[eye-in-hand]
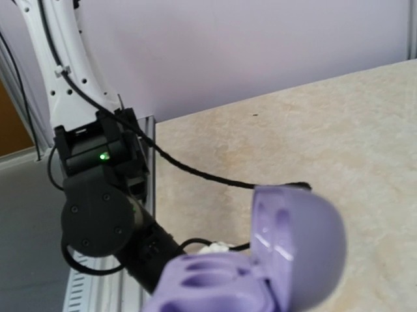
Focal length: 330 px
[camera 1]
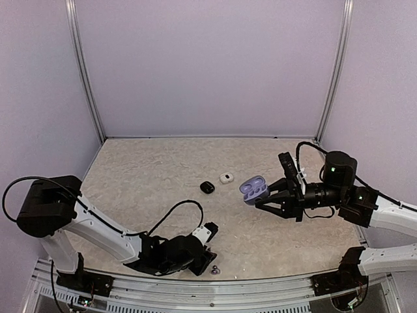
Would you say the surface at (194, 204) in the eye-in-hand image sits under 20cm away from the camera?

No

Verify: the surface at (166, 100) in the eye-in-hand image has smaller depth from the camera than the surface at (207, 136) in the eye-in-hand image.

No

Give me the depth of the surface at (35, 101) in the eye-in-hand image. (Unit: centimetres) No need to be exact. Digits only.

75

